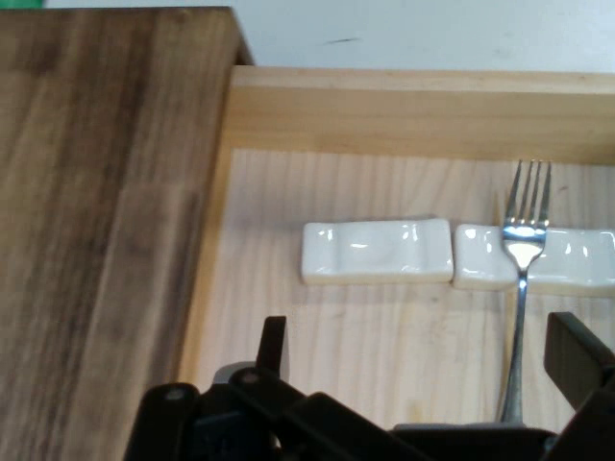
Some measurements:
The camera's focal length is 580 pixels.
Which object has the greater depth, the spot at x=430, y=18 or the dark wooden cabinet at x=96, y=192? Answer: spot at x=430, y=18
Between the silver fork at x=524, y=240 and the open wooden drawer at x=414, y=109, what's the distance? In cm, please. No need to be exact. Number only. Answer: 12
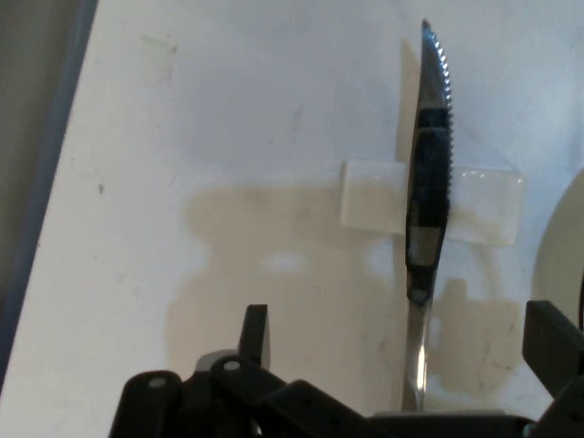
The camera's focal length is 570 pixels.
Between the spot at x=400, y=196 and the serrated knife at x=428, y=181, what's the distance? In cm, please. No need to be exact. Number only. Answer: 2
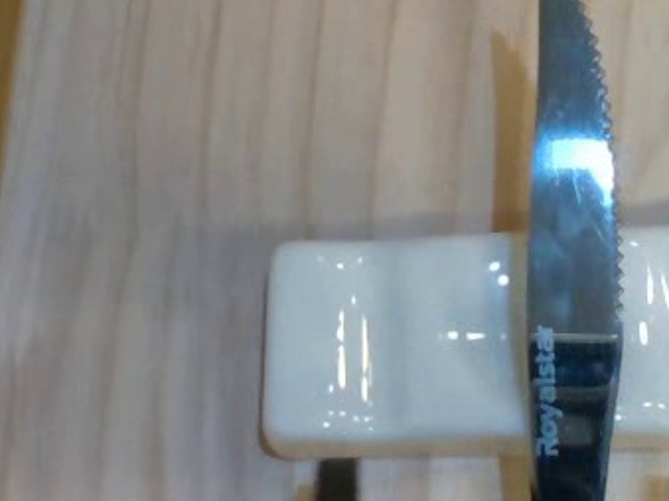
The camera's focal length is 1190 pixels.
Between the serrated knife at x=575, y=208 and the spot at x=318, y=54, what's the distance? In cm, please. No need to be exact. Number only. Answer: 7
